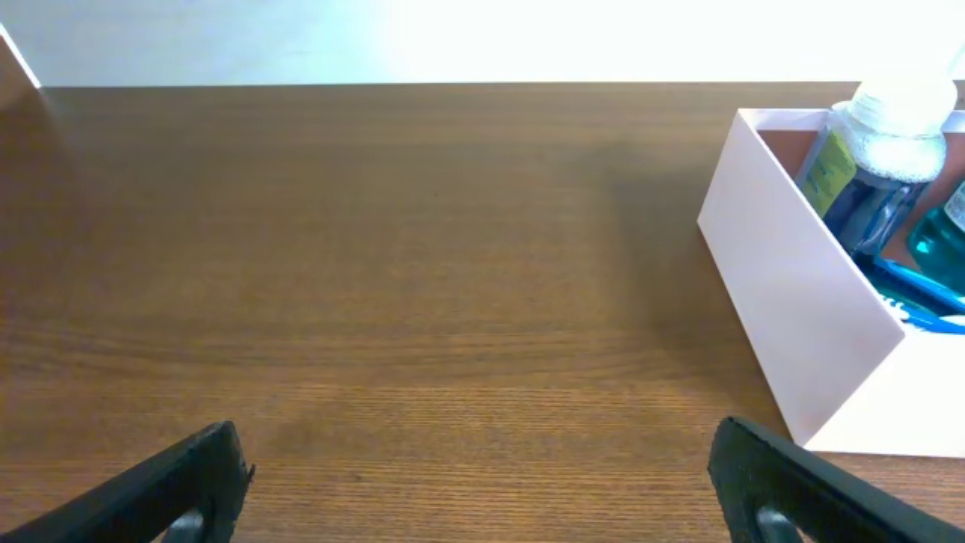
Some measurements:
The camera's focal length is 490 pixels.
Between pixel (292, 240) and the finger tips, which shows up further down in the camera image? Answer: the finger tips
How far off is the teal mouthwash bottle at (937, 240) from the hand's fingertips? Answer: approximately 39.3cm
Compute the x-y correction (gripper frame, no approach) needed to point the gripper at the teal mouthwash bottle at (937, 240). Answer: 30.8cm right, then 5.3cm down
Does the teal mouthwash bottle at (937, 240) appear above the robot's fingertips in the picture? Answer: yes
